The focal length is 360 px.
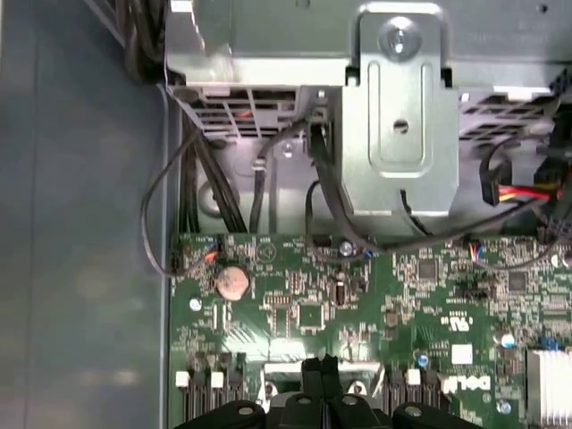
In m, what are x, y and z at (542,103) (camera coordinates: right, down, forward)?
(0.121, -0.054, 0.163)

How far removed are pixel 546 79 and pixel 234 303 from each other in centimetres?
19.5

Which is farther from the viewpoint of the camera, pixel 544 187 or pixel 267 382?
pixel 267 382

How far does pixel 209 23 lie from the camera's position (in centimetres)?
14.4

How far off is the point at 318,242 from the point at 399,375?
9.1 centimetres

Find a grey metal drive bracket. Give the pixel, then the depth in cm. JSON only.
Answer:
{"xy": [398, 115], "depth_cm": 14.3}

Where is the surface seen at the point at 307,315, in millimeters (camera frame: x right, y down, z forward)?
(15, 60, 222)

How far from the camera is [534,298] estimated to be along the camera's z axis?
0.734 feet

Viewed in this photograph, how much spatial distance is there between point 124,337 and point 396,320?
0.510ft

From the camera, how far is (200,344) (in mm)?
221

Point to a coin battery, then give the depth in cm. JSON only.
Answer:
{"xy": [232, 282], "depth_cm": 21.6}

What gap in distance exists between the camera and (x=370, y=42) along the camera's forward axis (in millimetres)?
144

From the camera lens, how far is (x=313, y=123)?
16.7 cm

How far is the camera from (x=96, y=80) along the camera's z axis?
0.141 m

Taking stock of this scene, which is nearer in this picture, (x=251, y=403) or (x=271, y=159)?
(x=251, y=403)

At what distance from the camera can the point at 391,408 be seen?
0.218 m

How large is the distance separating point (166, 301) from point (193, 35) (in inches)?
5.95

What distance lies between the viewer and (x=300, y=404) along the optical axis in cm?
11.0
